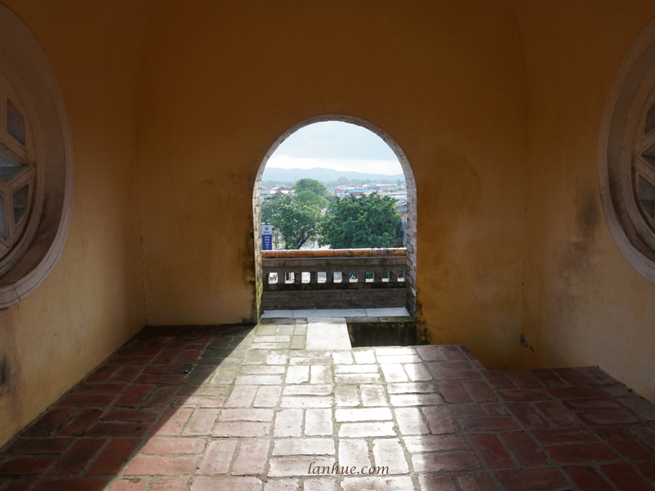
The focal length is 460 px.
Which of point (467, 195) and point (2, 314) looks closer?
point (2, 314)

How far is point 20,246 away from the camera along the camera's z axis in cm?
322

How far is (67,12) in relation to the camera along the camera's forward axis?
11.1ft

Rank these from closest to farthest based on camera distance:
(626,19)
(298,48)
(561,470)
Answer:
(561,470) → (626,19) → (298,48)

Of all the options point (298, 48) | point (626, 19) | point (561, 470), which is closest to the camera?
point (561, 470)

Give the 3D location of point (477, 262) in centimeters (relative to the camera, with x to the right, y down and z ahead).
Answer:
(166, 19, 504)

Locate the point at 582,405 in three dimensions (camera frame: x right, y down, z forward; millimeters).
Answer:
(1796, 1127, 3194)

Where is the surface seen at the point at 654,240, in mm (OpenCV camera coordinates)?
(2333, -32, 3226)

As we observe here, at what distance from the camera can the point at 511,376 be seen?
3.68 m

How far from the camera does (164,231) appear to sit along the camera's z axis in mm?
5002

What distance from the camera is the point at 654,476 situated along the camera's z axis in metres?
2.43

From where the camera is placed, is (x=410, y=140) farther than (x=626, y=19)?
Yes

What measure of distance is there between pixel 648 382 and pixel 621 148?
5.71 ft

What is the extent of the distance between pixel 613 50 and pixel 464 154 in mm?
1714

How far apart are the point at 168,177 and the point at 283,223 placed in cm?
2759

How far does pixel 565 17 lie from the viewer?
12.6 feet

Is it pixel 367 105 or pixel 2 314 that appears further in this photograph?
pixel 367 105

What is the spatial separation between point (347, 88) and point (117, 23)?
2214 mm

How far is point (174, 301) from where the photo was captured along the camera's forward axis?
5106 millimetres

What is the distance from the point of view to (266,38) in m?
4.73

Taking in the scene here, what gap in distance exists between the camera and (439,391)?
3.47 metres

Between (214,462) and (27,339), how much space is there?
1538 mm

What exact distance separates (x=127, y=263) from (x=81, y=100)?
1688 mm
